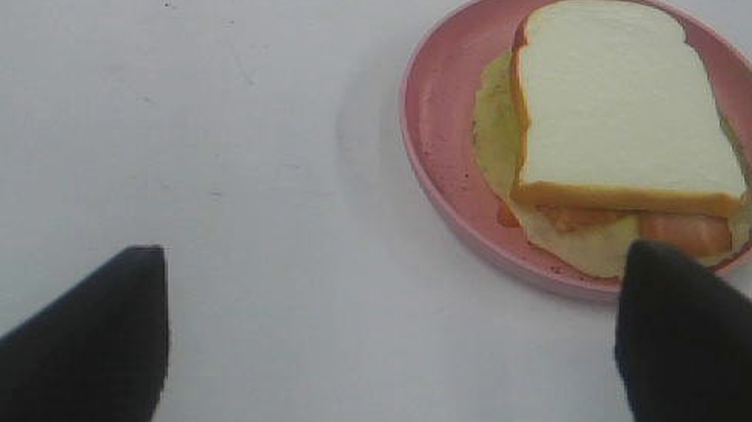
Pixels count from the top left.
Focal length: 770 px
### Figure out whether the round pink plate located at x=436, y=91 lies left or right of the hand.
Hmm, right.

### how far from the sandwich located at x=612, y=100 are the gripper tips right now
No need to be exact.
My estimate: 30 cm.

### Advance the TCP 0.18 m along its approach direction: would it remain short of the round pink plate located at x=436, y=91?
Yes.

